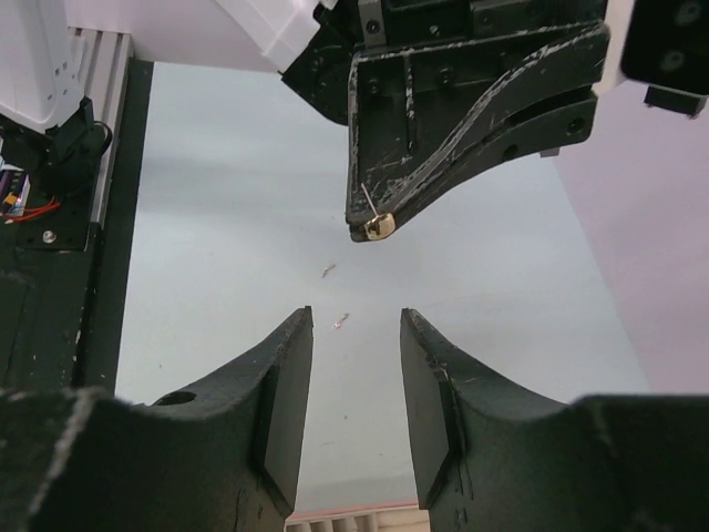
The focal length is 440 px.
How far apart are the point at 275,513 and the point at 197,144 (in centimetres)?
63.9

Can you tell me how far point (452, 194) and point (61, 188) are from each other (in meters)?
0.549

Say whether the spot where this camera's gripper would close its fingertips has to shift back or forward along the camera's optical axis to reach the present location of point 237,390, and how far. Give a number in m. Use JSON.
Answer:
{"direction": "back", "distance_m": 0.070}

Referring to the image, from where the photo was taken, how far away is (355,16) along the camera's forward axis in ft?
0.816

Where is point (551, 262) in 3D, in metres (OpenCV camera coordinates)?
(0.308, -0.011, 0.693)

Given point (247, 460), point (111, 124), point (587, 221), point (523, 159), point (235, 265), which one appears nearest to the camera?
point (247, 460)

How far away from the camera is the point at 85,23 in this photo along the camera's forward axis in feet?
2.239

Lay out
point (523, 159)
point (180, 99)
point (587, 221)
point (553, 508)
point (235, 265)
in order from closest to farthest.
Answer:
point (553, 508)
point (235, 265)
point (180, 99)
point (587, 221)
point (523, 159)

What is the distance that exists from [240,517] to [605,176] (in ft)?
2.518

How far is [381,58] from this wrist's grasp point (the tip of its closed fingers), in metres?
0.109

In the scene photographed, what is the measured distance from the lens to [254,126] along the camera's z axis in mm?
680

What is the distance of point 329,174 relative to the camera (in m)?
0.670

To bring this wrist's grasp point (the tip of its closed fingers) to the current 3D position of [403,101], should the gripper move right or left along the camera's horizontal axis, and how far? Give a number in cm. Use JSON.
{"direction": "right", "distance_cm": 2.0}

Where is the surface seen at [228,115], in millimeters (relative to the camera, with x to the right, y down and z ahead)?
(-206, -241, 679)

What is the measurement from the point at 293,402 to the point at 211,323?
44.4cm

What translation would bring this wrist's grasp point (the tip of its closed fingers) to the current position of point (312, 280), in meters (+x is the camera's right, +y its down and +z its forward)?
(-0.060, -0.001, 0.426)

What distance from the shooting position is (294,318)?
0.130m

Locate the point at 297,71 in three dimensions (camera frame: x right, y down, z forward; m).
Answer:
(-0.040, -0.128, 0.278)

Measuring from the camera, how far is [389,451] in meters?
0.495

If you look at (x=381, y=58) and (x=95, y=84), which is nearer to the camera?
(x=381, y=58)

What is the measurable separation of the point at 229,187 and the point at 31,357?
31.0 cm

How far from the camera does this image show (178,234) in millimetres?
562

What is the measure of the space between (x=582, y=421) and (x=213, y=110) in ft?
2.419

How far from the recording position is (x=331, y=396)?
1.673 ft

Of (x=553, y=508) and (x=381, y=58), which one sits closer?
(x=553, y=508)

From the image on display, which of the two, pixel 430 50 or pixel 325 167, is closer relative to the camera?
pixel 430 50

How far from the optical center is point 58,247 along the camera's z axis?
0.506m
